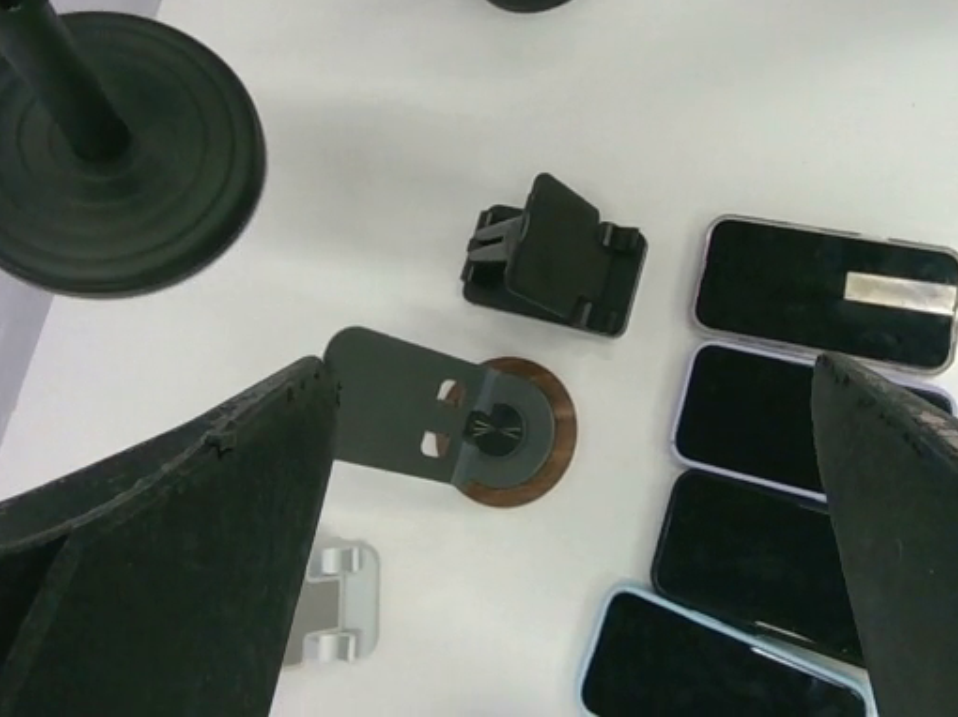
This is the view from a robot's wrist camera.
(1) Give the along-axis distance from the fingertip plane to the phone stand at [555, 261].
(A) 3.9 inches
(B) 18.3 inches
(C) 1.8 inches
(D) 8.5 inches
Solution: (D)
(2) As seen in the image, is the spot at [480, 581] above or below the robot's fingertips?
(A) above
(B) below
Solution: (B)
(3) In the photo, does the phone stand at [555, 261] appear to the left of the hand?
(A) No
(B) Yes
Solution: (B)
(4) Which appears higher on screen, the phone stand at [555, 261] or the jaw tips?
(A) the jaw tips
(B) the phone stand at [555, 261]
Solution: (B)
